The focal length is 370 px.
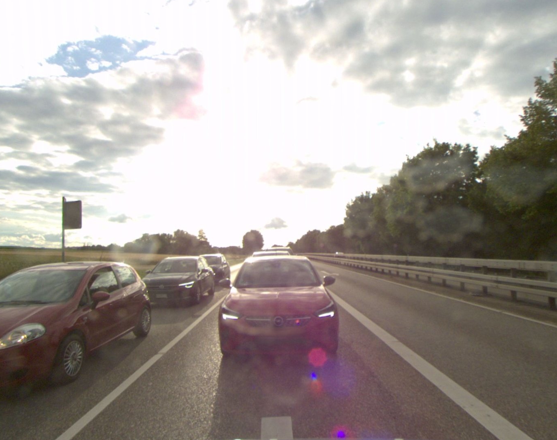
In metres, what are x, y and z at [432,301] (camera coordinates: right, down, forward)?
(4.64, 2.49, 11.10)

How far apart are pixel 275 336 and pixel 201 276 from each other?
7.49 m

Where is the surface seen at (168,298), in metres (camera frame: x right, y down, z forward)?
(-3.10, 2.22, 10.24)

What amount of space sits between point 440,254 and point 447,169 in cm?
913

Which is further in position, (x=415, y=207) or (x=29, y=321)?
(x=415, y=207)

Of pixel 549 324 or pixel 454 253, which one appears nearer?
pixel 549 324

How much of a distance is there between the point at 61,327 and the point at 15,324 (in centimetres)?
47

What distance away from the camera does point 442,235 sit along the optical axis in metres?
38.5

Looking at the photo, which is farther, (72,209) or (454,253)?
(454,253)

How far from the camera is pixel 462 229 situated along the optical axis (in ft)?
122

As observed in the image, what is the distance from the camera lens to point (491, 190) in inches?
1075

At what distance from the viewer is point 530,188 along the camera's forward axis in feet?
75.5

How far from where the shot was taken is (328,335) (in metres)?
4.72

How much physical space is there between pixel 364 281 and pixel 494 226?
1788cm

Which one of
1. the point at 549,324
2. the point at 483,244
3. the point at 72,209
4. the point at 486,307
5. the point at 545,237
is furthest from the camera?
the point at 483,244

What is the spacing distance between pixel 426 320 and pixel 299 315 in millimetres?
4755

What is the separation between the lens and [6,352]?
384 centimetres

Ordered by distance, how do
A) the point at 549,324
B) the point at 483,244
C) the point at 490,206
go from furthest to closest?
the point at 483,244
the point at 490,206
the point at 549,324

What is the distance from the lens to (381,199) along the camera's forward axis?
56439 mm

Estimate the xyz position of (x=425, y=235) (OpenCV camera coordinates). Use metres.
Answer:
(18.22, 2.03, 46.58)

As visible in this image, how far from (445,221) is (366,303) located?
30.0 meters

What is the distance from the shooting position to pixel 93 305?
16.4ft

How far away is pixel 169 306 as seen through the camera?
11530 millimetres
